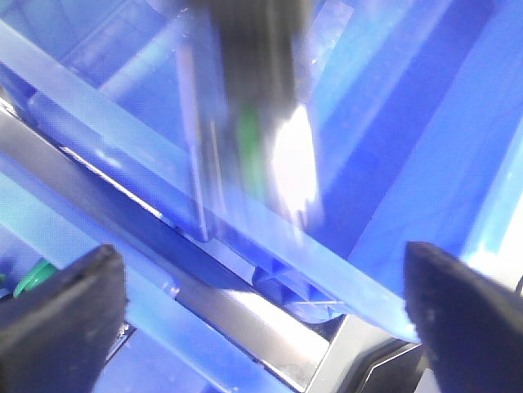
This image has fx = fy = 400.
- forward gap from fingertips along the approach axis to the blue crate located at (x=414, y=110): 298 mm
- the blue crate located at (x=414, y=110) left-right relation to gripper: right
